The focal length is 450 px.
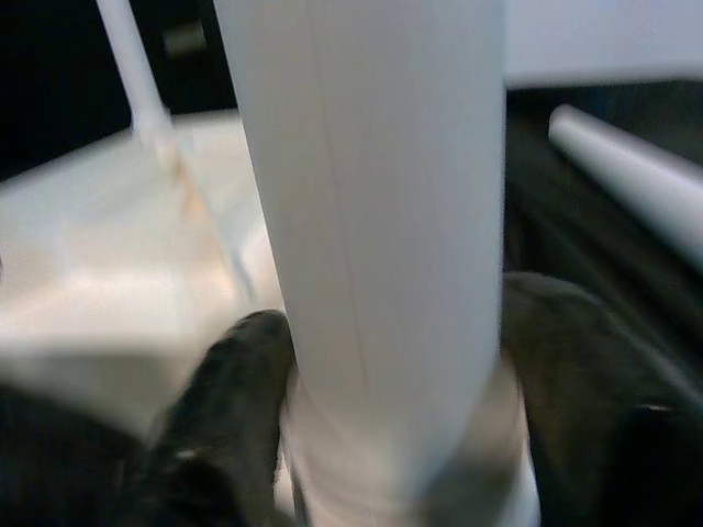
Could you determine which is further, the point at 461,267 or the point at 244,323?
the point at 244,323

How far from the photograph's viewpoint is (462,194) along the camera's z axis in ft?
0.197

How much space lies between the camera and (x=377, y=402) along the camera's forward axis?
2.91 inches

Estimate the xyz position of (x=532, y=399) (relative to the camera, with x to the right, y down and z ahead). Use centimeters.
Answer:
(2.9, 2.3, 7.4)

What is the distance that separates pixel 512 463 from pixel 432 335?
0.111 feet

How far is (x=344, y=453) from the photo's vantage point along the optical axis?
0.081 meters

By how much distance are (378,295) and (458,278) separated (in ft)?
0.039

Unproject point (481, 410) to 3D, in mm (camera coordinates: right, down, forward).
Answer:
(22, 26, 77)

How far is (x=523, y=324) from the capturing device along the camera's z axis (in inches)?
3.04

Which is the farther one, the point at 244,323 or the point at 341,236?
the point at 244,323

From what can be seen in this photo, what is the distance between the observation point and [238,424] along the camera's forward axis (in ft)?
0.216

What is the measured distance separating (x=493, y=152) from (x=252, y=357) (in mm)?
52

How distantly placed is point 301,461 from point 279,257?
4.0cm

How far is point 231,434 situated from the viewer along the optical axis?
6.3cm

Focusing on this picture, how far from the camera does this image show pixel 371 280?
6.3 centimetres

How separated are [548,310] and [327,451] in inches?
1.83

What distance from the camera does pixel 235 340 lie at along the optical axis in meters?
0.081

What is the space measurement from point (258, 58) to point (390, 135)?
0.062 ft

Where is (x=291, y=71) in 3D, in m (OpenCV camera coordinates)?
(-0.008, -0.023, 0.055)

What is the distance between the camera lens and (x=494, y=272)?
0.069 meters

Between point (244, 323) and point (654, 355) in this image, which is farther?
point (244, 323)
